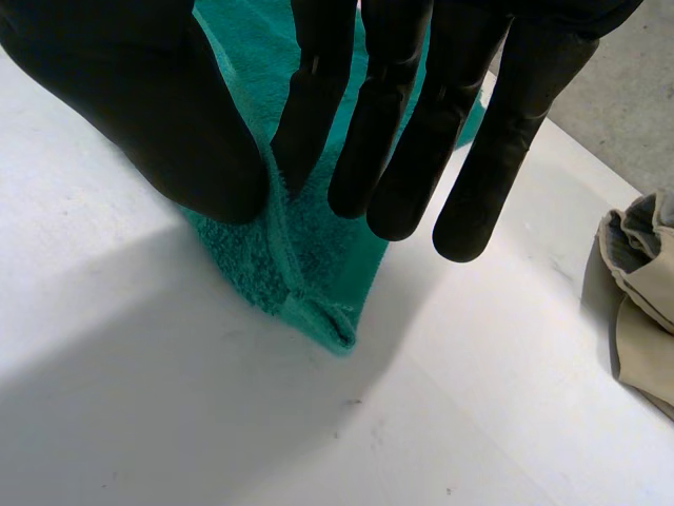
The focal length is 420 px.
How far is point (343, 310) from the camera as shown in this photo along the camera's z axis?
15.5 cm

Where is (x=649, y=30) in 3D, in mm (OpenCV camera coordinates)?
(374, -260, 487)

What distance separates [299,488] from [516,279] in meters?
0.174

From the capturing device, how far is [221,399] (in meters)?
0.118

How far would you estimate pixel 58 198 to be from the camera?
0.136m

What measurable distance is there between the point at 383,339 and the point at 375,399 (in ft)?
0.083

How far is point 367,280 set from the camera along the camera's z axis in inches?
6.78

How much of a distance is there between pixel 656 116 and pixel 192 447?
0.637 m

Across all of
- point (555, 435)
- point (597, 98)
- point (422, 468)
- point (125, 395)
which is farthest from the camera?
point (597, 98)

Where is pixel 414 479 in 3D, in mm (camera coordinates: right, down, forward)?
(25, 72, 130)

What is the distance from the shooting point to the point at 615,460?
0.177 metres

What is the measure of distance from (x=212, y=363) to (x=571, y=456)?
14.8cm

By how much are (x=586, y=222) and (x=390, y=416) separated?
299mm

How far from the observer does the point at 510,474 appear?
5.80 inches

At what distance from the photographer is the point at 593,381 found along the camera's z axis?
0.206 metres

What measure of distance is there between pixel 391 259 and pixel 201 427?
11.3cm

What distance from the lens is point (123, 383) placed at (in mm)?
109

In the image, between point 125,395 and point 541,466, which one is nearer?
point 125,395

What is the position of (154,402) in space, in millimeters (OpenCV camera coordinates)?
(-47, 40, 109)

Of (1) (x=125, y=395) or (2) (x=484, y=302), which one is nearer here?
(1) (x=125, y=395)

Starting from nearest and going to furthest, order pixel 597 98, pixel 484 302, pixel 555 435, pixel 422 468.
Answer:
pixel 422 468 → pixel 555 435 → pixel 484 302 → pixel 597 98

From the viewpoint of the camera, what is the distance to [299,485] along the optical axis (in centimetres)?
11.3

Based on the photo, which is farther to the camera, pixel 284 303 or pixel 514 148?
pixel 284 303
